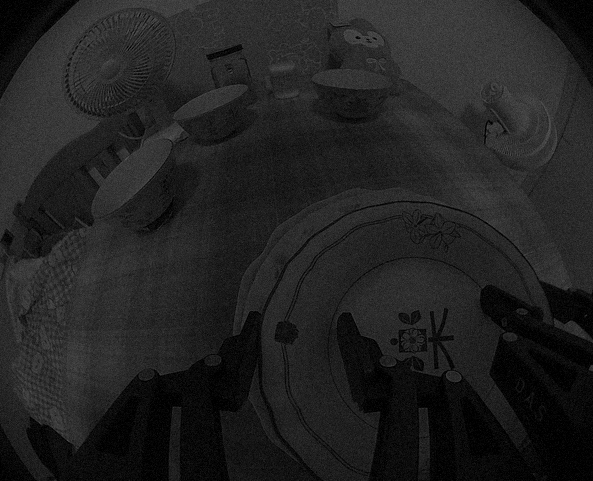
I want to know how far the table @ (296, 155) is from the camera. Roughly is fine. 27 cm.
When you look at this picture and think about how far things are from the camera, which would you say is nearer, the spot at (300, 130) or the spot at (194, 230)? The spot at (194, 230).
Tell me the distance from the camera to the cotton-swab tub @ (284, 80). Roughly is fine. 34 cm.
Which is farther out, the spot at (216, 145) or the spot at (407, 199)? The spot at (216, 145).
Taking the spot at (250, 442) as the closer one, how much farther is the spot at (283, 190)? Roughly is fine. 11 cm.
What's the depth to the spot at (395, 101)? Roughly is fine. 34 cm.
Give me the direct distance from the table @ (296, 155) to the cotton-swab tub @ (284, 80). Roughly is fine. 23 cm.
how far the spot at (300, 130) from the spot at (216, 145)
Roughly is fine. 13 cm.
